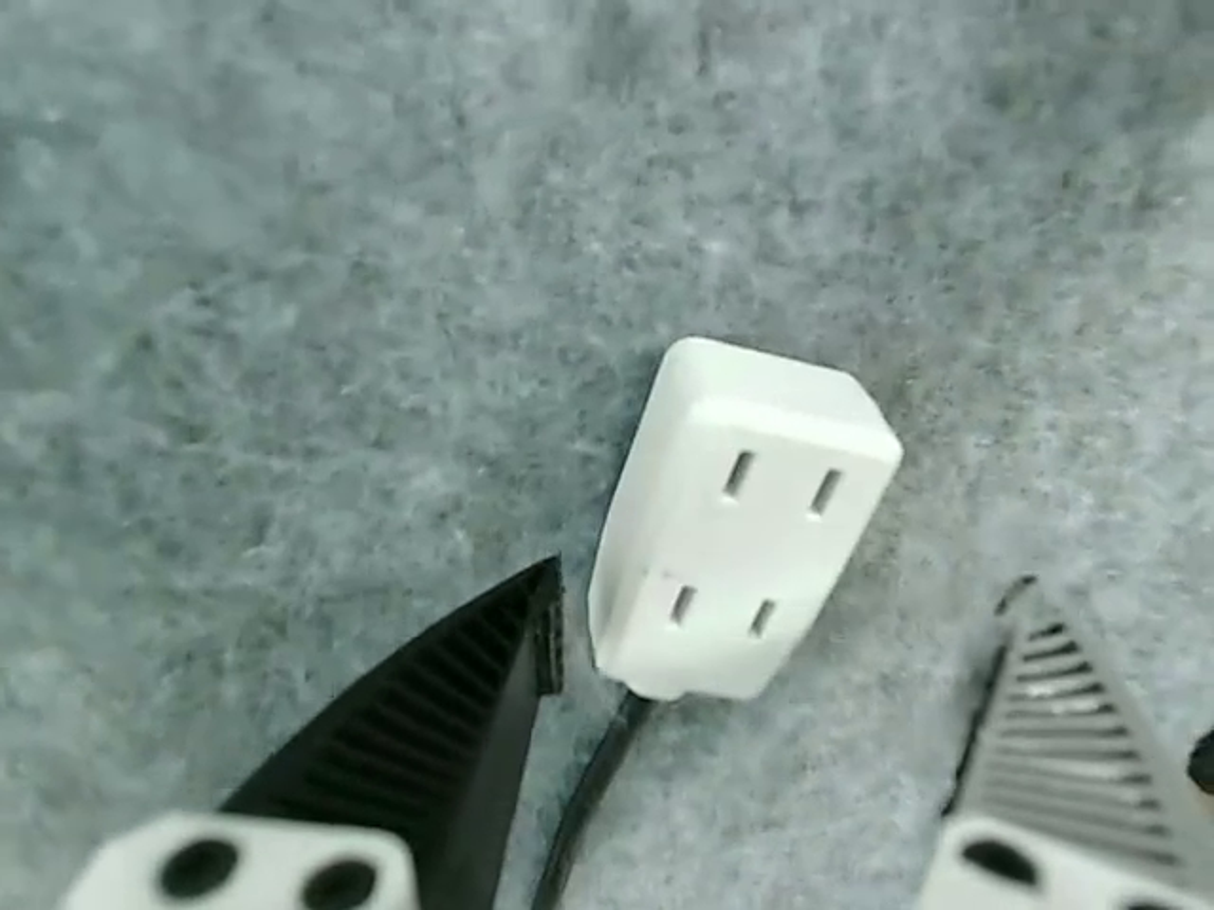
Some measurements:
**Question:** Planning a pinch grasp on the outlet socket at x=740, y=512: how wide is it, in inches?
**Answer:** 1.3in.

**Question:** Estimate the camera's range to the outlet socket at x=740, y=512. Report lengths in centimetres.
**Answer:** 10.8cm.

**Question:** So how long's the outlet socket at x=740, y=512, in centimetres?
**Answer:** 5.1cm.

